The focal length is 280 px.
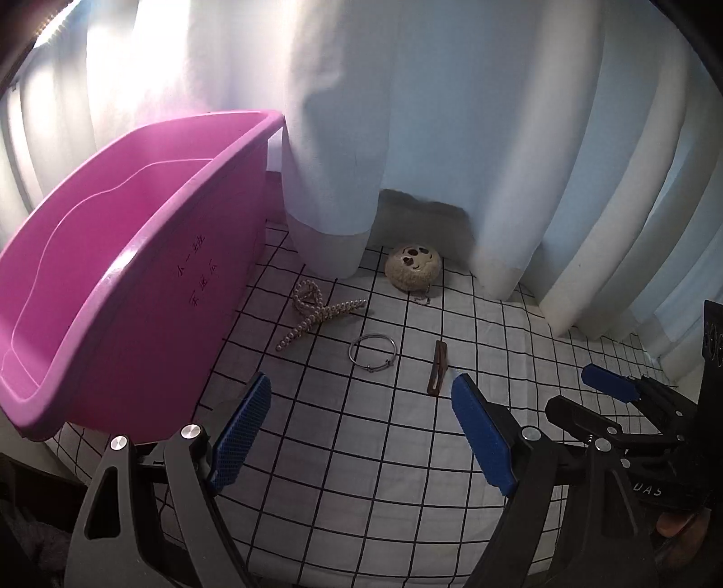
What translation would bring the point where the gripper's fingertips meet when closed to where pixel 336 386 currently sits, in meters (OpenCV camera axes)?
(-0.024, 0.047, 0.133)

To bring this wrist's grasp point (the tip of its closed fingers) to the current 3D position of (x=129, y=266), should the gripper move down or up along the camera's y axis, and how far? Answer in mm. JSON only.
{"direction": "up", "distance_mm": 51}

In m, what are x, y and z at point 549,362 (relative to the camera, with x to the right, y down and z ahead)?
(0.258, 0.081, 0.313)

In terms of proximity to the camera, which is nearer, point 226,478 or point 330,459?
point 226,478

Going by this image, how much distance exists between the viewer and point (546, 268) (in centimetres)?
35.6

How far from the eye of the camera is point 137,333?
11.9cm

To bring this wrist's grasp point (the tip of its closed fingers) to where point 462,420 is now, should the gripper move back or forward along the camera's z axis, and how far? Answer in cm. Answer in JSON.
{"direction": "back", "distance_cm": 3.1}

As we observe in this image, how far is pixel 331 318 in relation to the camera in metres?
0.312

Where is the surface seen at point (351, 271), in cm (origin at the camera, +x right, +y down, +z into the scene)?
(-1.3, -4.0, 34.8)

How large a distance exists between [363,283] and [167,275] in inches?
9.55

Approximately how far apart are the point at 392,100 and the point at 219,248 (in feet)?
0.802

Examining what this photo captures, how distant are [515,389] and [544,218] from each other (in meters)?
0.200

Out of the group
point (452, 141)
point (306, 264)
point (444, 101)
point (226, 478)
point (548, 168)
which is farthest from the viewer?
point (306, 264)

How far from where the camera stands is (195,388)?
0.218m

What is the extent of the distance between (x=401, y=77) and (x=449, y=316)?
296 mm

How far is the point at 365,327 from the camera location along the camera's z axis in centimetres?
31.1

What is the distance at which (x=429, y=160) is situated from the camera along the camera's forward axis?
0.998ft

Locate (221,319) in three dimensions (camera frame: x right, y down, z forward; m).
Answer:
(-0.141, 0.016, 0.253)

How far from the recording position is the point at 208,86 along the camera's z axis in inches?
8.71

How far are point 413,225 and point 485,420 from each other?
327 mm

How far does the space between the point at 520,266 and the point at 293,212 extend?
28.9cm

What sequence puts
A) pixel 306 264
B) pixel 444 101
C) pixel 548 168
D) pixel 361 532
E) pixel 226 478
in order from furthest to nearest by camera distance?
pixel 306 264
pixel 444 101
pixel 548 168
pixel 361 532
pixel 226 478

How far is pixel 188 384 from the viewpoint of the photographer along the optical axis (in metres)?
0.202

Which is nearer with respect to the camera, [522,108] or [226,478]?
[226,478]

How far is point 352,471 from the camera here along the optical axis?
8.44 inches

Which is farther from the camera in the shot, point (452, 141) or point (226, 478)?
point (452, 141)

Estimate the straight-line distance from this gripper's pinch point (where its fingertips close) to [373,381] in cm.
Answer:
15.0
